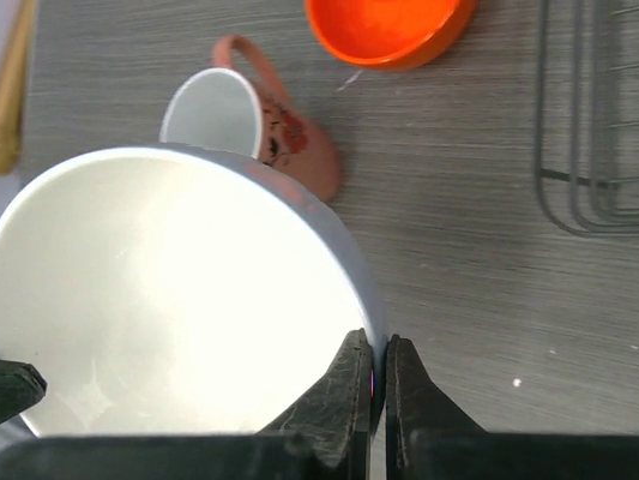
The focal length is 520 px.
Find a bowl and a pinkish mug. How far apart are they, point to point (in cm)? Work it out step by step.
Bowl: at (389, 35), depth ~ 32.7 cm
Pinkish mug: at (233, 113), depth ~ 33.4 cm
Difference in the image plane ~ 11.1 cm
Depth difference = 33.4 - 32.7 = 0.7 cm
Total distance = sqrt(difference in the image plane**2 + depth difference**2) = sqrt(11.1**2 + 0.7**2) = 11.1 cm
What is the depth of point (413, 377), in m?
0.109
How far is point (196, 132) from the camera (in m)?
0.329
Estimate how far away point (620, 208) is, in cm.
29.1
